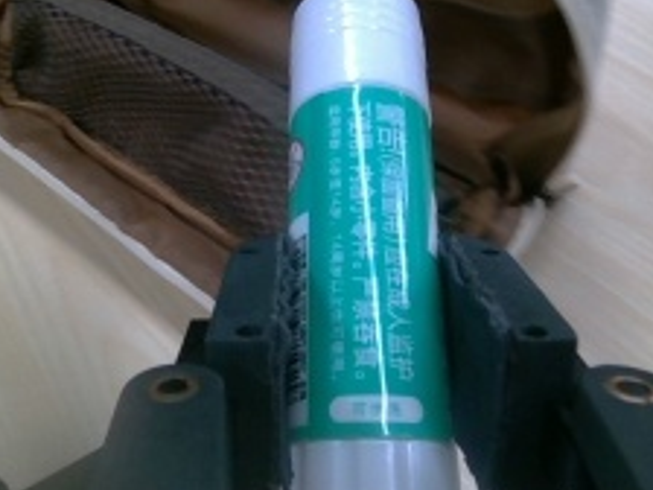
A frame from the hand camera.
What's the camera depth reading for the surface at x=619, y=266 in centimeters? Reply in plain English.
From the lens, the surface at x=619, y=266 is about 20.3 centimetres away.
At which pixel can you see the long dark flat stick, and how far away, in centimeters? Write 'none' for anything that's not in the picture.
none
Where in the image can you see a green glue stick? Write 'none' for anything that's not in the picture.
x=365, y=255
